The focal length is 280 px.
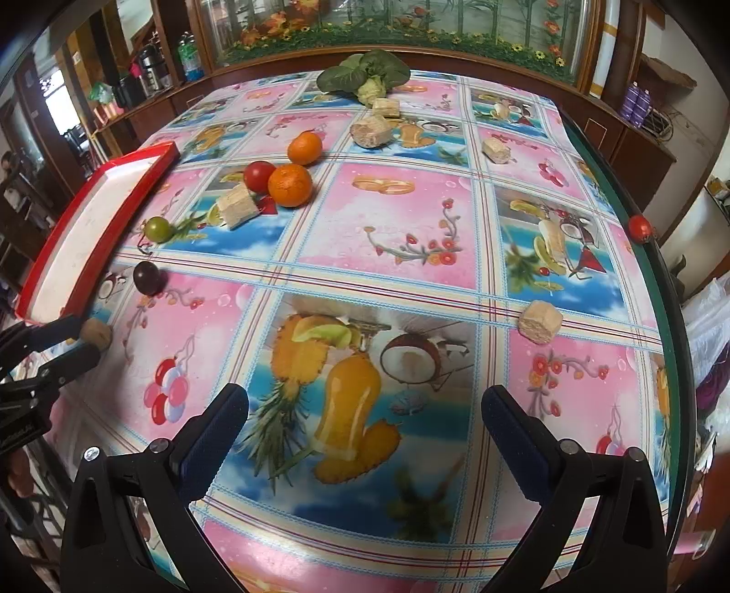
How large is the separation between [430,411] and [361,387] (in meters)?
0.04

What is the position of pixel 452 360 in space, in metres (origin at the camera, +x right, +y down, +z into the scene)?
(0.050, 0.030, 0.147)

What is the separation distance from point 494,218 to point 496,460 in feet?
0.58

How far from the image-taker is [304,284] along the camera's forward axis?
17.6 cm

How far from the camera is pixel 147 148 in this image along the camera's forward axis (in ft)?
0.91

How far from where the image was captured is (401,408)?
135 mm

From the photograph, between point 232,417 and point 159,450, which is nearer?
point 159,450

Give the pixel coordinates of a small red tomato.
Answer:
(639,227)

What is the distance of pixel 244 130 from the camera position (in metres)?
0.32

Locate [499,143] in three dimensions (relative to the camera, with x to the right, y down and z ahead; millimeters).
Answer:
(144, -170, 233)

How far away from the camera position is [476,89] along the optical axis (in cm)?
34.3

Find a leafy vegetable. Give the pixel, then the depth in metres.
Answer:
(365,73), 0.291 metres

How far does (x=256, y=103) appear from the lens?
1.251ft

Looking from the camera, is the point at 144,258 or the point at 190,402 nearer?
the point at 190,402

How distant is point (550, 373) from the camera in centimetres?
13.7

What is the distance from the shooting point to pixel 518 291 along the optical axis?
167 millimetres

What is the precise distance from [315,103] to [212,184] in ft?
0.75

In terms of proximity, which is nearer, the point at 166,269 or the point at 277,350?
the point at 277,350

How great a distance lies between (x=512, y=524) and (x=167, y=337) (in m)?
0.24
